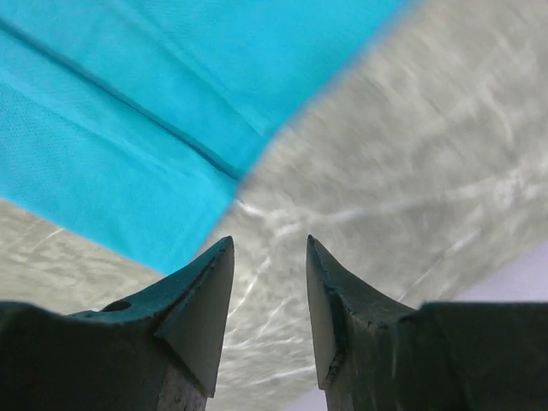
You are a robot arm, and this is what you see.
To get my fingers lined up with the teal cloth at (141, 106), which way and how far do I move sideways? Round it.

Left: 7 centimeters.

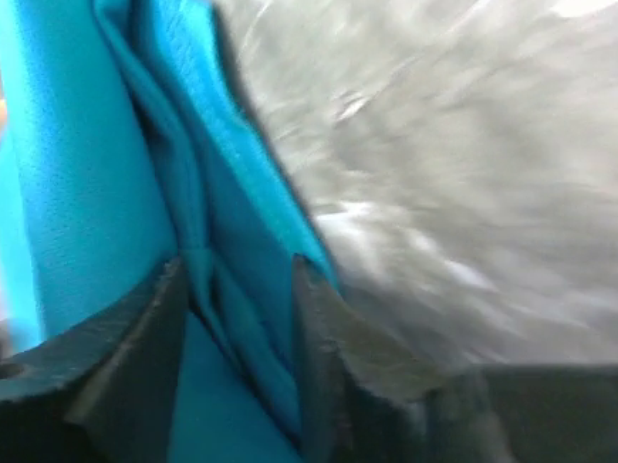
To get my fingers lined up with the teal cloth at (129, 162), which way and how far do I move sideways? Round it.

Left: 3 centimeters.

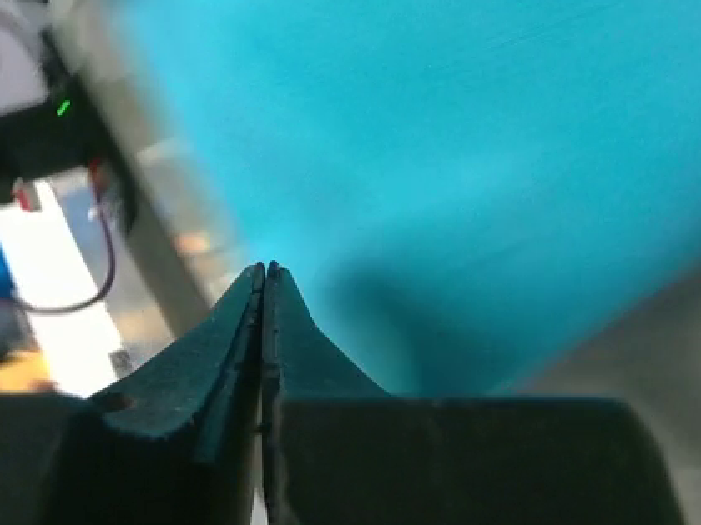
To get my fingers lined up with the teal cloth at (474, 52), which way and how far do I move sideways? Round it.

Right: 4 centimeters.

